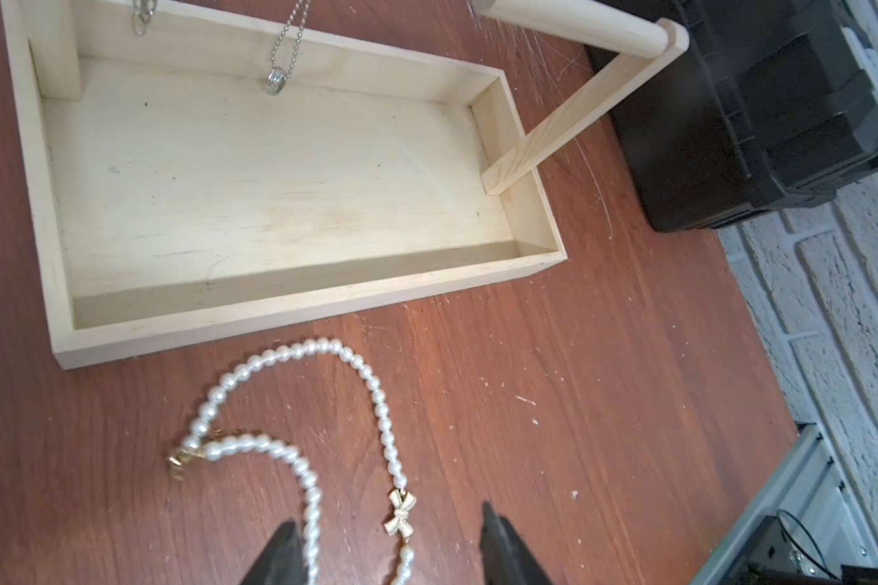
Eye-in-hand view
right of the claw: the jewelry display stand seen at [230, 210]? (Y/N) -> N
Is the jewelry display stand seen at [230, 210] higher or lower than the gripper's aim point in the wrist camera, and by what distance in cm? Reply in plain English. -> In the wrist view, the vertical jog that puts the tool tip in line with the jewelry display stand seen at [230, 210] is 1.9 cm up.
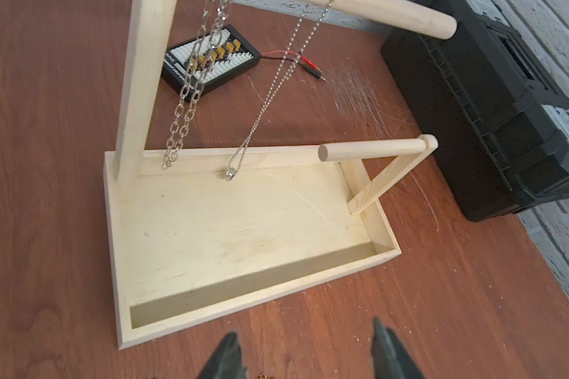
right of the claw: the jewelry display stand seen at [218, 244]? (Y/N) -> N
